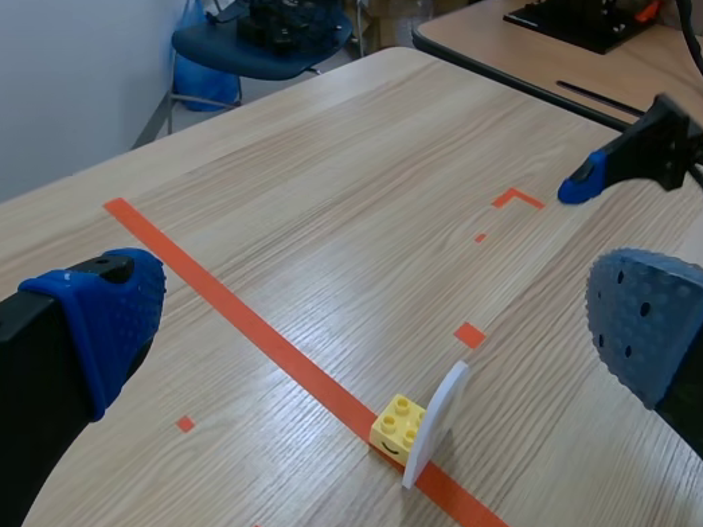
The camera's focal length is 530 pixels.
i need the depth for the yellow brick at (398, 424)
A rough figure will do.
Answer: 329 mm
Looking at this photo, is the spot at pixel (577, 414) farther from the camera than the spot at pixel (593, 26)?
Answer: nope
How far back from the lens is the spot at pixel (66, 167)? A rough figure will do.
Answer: 1297 mm
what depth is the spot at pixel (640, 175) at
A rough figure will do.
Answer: 339 mm
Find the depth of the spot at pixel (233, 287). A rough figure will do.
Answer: 425 mm
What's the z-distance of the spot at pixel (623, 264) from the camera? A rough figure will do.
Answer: 100 mm
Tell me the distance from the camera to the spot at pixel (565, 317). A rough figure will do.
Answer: 437 mm
